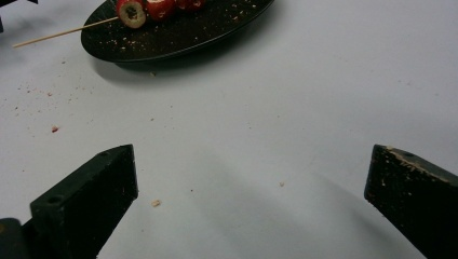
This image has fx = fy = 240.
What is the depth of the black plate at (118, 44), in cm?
21.1
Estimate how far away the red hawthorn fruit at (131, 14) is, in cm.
23.1
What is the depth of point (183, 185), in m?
0.132
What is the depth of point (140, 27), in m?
0.245
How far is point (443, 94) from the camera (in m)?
0.133
